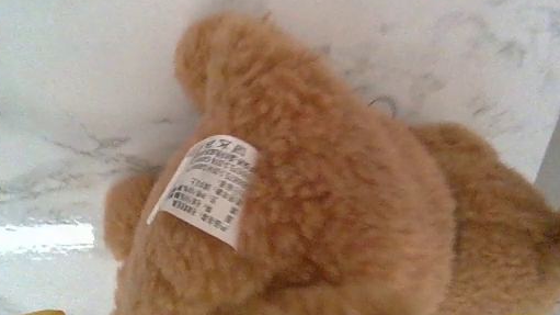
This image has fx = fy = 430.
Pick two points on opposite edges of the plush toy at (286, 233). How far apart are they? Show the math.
True size ≈ 21.6 cm
Edges: (118, 182), (546, 313)
Apparent size = sqrt((546 - 118)^2 + (313 - 182)^2) = 448 px
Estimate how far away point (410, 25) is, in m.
0.244
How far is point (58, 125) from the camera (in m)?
0.196
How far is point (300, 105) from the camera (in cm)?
14.1
